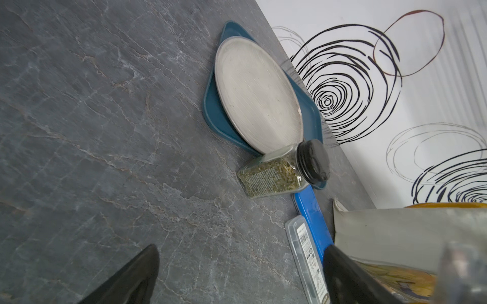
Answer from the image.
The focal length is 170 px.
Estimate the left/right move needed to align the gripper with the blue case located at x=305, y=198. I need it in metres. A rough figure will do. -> 0.11 metres to the right.
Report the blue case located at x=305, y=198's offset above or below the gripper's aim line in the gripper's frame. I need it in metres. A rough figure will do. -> 0.11 metres down.
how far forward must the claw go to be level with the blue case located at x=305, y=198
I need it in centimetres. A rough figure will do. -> 17 centimetres.
